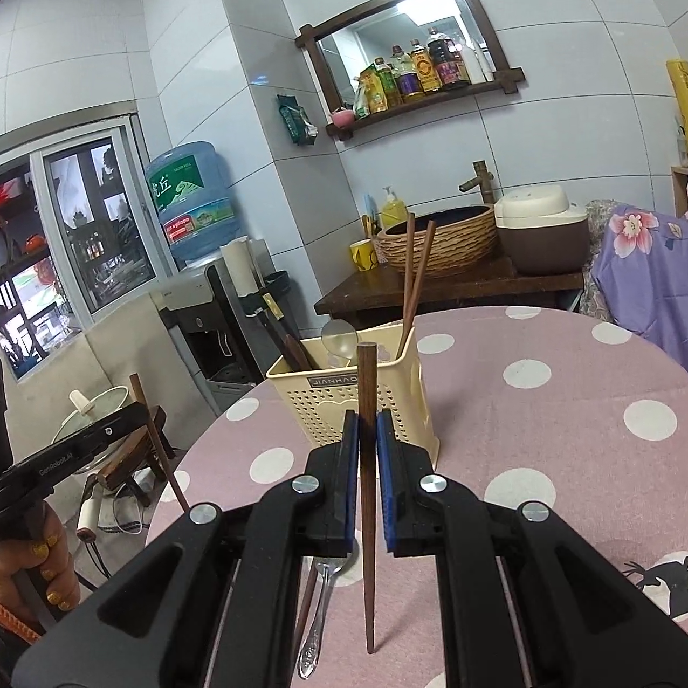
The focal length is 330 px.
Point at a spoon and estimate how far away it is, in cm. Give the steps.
Pixel: (340, 338)
Endpoints: (339, 319), (339, 357)
Apparent size = 357 - 319 = 38 px
Physical size ~ 3.8 cm
Depth = focal length * physical size / apparent size = 330 * 3.8 / 38 = 33.0 cm
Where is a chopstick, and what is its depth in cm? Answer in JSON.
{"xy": [367, 350], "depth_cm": 11.5}
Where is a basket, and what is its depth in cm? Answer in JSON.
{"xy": [319, 397], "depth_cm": 31.0}
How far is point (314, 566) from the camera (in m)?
0.259
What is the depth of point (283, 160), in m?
0.947
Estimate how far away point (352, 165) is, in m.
1.220
